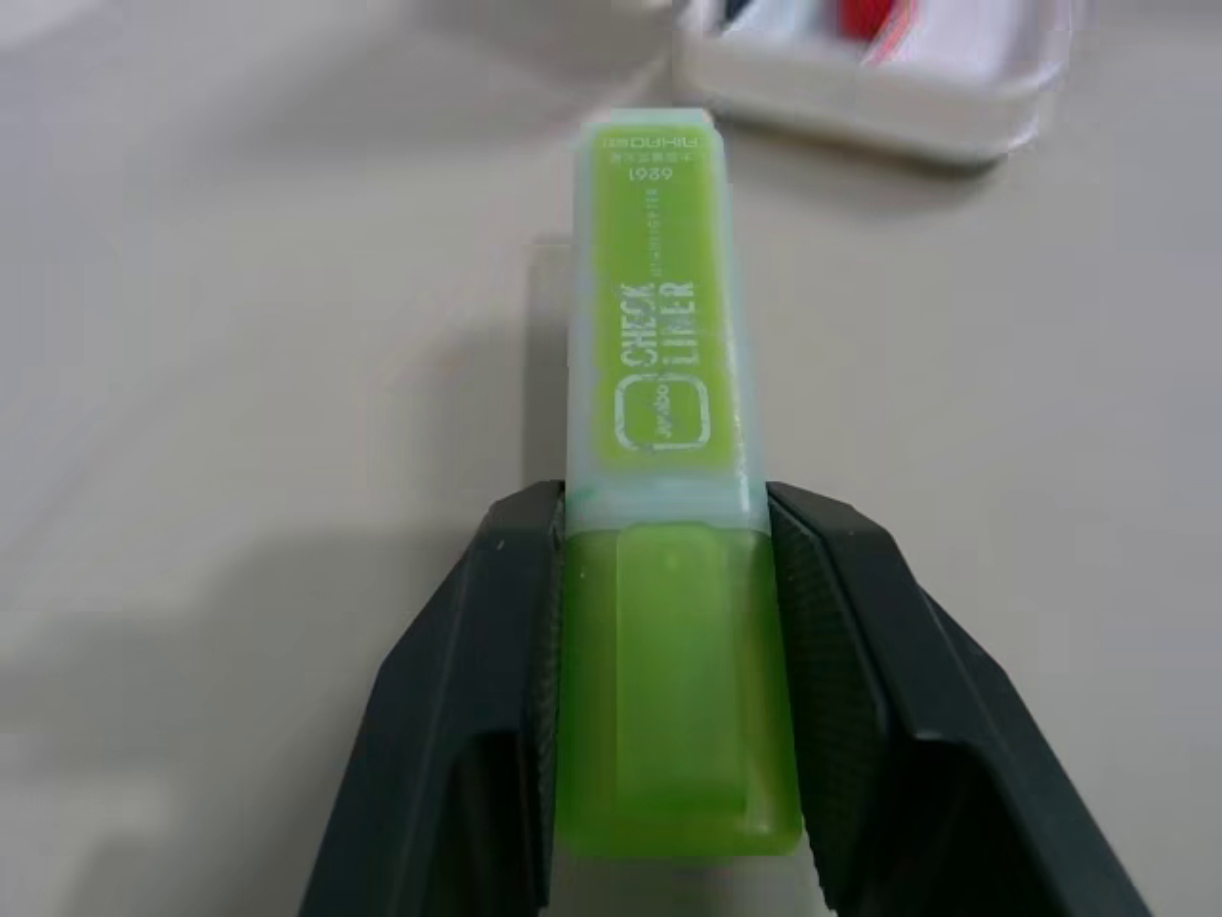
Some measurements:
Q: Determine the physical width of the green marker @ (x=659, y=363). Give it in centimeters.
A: 2.4 cm
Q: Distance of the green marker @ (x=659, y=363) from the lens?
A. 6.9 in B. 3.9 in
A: B
